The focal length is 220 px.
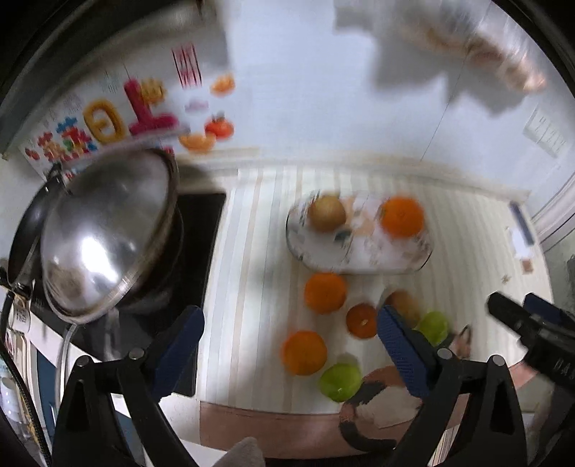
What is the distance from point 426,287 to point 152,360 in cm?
41.3

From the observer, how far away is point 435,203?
16.77 inches

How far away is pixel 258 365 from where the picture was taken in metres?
0.293

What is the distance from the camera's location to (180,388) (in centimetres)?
26.5

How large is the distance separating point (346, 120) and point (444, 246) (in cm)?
32.1

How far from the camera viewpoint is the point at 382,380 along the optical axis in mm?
272

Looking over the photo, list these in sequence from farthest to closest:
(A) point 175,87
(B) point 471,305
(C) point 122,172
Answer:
(B) point 471,305
(A) point 175,87
(C) point 122,172

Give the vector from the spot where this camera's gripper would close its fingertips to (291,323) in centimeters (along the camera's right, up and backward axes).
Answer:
(0.5, -8.8, -19.3)

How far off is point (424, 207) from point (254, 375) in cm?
47.2

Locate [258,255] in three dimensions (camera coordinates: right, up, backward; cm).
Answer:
(-5.1, -2.0, -37.7)

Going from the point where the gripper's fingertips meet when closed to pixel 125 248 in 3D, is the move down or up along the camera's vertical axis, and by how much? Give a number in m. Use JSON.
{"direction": "up", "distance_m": 0.028}

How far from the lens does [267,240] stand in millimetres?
390

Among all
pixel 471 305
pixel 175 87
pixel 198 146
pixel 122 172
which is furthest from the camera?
pixel 198 146

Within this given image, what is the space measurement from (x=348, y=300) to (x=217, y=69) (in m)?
0.438

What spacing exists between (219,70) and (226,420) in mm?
555

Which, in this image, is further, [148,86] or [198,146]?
[198,146]

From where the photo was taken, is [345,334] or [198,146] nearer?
[345,334]

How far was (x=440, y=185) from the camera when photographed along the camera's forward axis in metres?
0.451

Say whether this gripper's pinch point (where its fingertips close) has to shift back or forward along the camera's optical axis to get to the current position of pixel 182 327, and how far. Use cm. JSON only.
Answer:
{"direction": "back", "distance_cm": 4.6}

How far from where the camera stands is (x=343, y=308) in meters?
0.331

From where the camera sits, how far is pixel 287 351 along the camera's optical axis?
0.883 feet

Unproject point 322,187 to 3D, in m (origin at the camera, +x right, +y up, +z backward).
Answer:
(0.070, 0.117, -0.443)

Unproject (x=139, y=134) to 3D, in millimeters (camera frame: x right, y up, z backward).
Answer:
(-329, 241, -360)

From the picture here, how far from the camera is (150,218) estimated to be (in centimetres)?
23.5

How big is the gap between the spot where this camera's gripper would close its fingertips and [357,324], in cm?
18.7

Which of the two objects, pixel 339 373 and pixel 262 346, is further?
pixel 262 346

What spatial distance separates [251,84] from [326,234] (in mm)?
294
